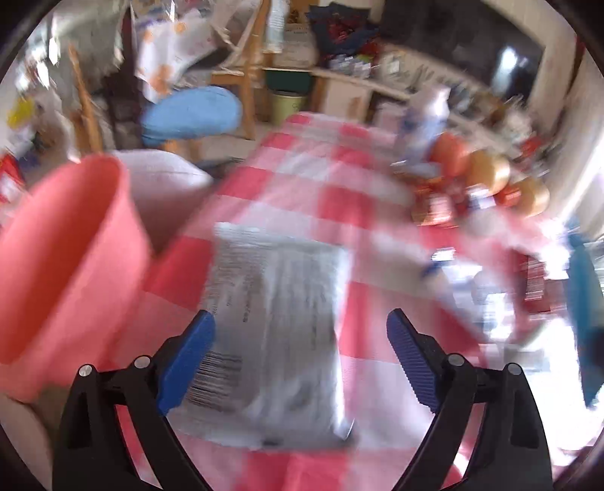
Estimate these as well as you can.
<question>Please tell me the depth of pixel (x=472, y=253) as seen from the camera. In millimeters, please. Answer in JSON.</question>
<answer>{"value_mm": 206}</answer>
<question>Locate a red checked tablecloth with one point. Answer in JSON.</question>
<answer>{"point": [362, 208]}</answer>
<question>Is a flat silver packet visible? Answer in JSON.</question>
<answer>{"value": true}</answer>
